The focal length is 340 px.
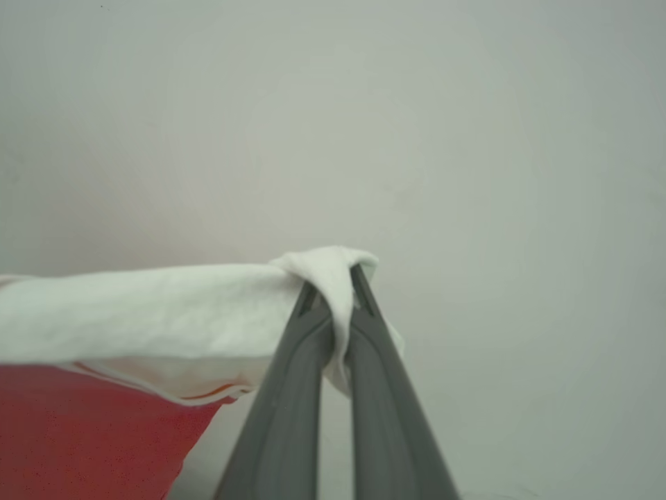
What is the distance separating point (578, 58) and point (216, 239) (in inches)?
15.76

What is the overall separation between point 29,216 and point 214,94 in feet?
0.941

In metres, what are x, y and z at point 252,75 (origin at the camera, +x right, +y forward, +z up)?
(-0.078, 0.326, 0.170)

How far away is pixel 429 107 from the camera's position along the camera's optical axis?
0.315 meters

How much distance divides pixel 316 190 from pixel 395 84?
12.6cm

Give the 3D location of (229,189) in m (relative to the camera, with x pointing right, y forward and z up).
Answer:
(-0.111, 0.363, 0.066)

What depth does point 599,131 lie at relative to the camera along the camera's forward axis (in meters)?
0.312

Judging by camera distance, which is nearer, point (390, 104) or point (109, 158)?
point (390, 104)

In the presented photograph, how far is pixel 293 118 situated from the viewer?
334 millimetres

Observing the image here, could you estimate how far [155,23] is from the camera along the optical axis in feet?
1.058

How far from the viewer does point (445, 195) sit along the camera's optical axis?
0.337 m

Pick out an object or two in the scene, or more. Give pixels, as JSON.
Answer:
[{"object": "garment", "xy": [28, 430]}]

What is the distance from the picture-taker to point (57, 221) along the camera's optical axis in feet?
1.315

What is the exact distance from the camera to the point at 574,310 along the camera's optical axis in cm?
35.5

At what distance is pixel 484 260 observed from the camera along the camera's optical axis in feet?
1.154

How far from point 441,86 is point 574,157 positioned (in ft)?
0.468

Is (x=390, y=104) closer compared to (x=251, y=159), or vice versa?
(x=390, y=104)

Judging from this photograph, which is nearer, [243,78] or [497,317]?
[243,78]
